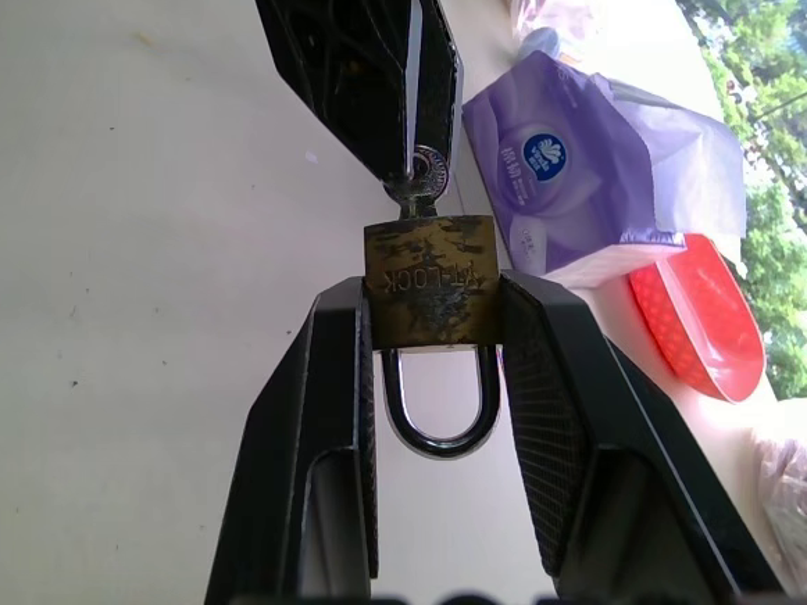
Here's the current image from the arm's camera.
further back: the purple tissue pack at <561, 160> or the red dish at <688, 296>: red dish
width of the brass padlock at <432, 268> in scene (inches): 0.9
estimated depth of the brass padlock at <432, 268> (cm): 9.6
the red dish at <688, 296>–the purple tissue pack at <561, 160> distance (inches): 7.6
